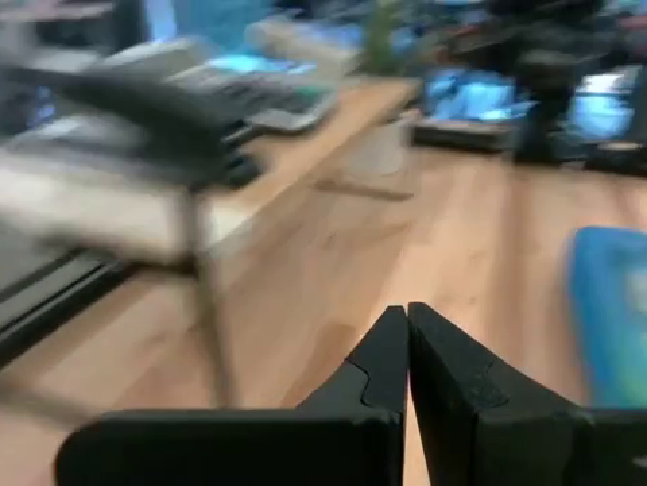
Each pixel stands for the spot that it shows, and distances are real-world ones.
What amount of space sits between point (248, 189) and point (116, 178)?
0.07 m

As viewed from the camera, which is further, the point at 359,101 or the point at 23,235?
the point at 359,101

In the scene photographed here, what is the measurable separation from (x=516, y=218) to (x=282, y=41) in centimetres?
34.0

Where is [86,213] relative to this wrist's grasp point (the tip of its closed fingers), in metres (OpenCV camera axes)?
(-0.128, -0.033, 0.101)

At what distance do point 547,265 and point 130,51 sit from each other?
420 millimetres

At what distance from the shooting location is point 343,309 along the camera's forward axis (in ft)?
1.25

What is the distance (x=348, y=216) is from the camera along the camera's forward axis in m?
0.53

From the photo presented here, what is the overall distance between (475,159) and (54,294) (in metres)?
0.59

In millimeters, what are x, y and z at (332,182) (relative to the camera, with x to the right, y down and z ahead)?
(13, -84, 612)

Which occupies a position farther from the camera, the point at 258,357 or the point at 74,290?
the point at 74,290

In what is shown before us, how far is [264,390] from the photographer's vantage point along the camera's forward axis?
306 millimetres

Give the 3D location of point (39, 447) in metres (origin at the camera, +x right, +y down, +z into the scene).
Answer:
(-0.168, 0.122, 0.273)

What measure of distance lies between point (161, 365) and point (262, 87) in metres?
0.23

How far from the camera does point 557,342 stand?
0.34 meters

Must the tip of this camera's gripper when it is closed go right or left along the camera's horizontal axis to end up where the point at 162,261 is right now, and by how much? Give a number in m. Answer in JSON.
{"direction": "left", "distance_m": 0.085}

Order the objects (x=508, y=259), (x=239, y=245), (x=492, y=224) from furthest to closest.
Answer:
(x=492, y=224) → (x=508, y=259) → (x=239, y=245)

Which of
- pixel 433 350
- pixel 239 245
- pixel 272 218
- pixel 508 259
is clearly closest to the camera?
pixel 433 350

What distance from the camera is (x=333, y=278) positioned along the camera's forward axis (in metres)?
0.42

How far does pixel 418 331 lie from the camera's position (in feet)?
0.28

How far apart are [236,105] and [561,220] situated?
1.371 ft

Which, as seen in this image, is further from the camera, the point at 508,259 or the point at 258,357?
the point at 508,259

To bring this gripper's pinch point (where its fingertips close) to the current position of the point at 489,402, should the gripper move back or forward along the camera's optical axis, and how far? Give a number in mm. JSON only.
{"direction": "back", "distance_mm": 50}

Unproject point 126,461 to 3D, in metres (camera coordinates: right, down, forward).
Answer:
(-0.016, 0.018, 0.037)

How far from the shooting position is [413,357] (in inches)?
3.31

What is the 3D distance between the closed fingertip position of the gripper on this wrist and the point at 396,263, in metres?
0.34

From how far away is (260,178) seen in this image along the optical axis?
24.7 cm

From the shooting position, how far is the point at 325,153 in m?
0.28
